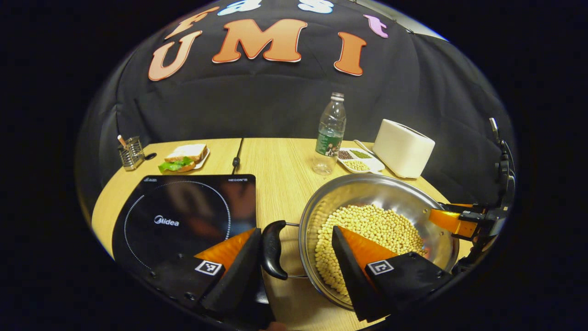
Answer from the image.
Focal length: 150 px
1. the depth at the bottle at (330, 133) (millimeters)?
It's 299 mm away.
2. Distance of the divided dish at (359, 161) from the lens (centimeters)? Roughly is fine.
The depth is 41 cm.
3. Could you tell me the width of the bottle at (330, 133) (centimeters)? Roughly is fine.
It's about 6 cm across.
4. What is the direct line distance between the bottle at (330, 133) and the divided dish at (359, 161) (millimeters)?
Looks like 172 mm.
